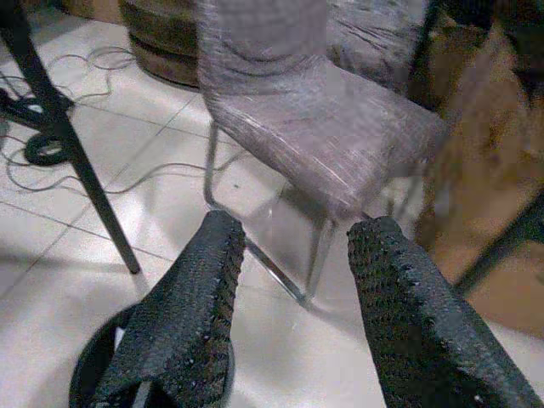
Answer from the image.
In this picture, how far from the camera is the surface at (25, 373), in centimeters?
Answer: 71.8 centimeters
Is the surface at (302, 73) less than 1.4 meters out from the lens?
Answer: yes
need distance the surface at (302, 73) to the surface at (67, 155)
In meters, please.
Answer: 0.544 meters
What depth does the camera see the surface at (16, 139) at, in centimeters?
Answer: 120.4 centimeters
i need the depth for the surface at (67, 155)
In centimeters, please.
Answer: 57.7 centimeters
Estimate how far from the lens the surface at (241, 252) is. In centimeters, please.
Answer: 9.4 centimeters
